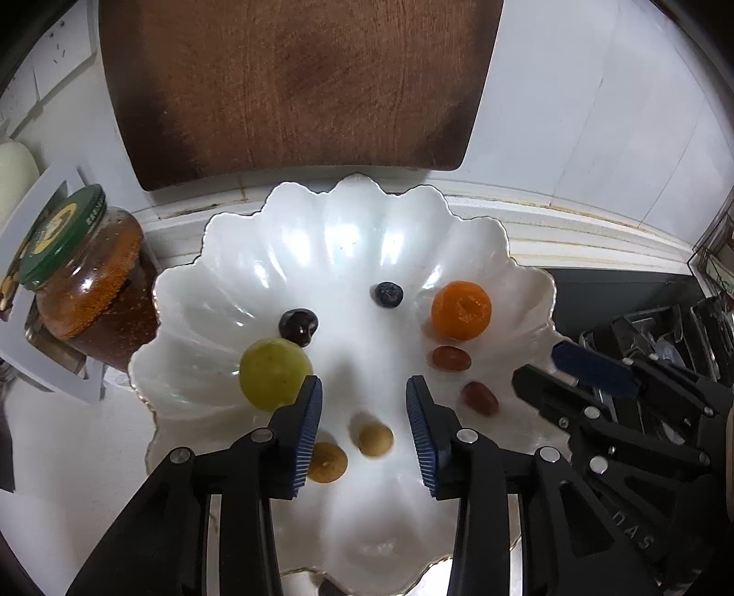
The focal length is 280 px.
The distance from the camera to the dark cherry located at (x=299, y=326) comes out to 7.5 inches.
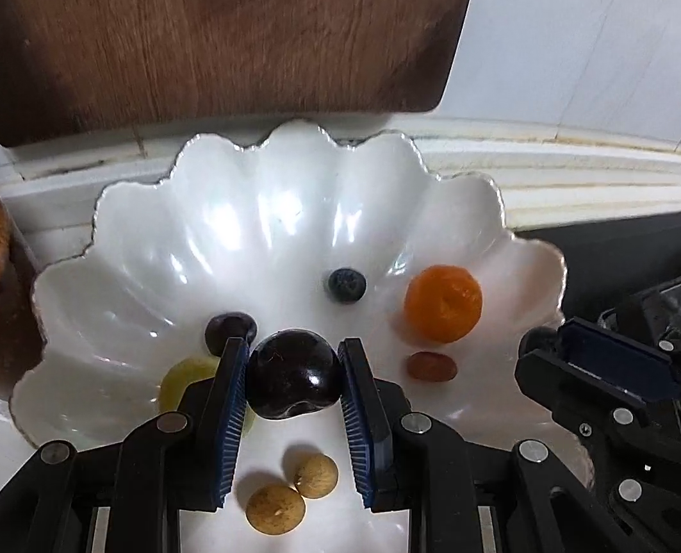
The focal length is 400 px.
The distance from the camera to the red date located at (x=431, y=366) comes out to 8.4 inches.
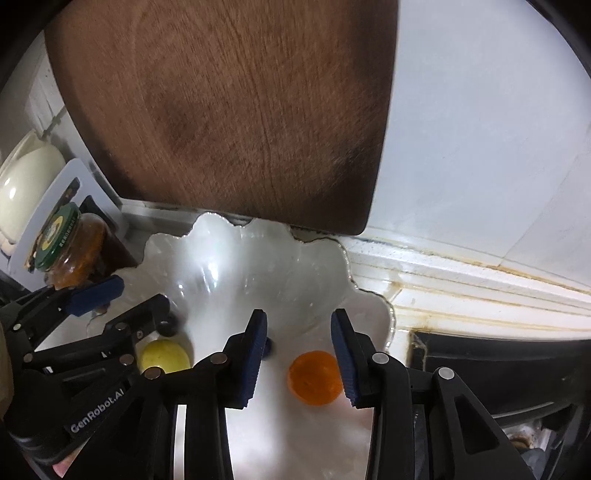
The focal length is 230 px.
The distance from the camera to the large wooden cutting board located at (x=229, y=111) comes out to 3.7 inches.
